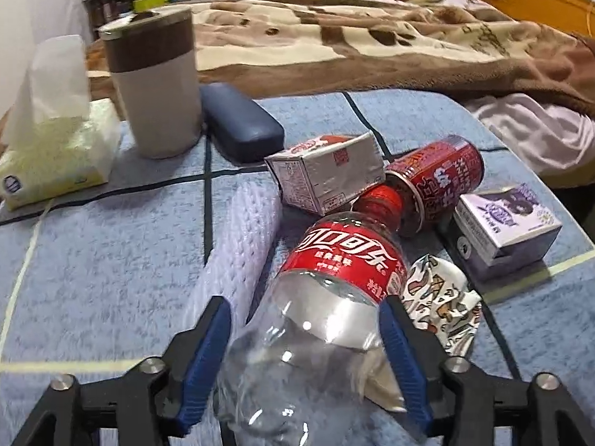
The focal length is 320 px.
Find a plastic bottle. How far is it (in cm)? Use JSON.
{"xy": [295, 372], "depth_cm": 10.3}
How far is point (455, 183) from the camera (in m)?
0.205
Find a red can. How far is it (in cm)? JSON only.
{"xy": [429, 178], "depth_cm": 19.4}
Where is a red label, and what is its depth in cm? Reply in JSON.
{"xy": [353, 253], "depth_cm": 13.5}
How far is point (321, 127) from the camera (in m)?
0.319
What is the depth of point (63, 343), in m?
0.149
